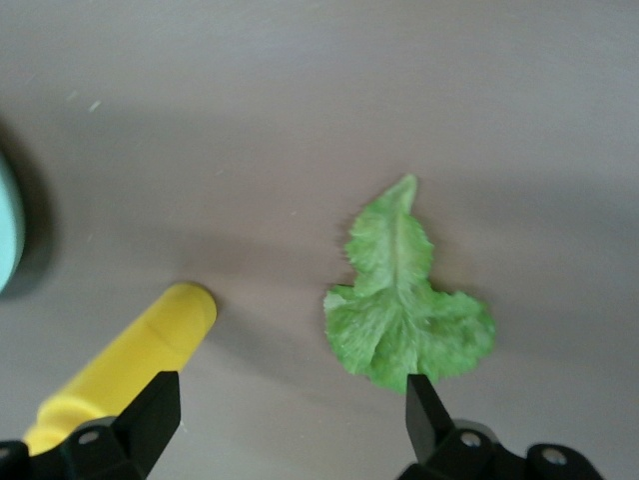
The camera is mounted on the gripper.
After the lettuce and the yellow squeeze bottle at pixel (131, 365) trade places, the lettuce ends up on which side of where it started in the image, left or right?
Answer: left
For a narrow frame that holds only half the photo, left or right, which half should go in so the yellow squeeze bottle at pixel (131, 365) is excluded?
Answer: right
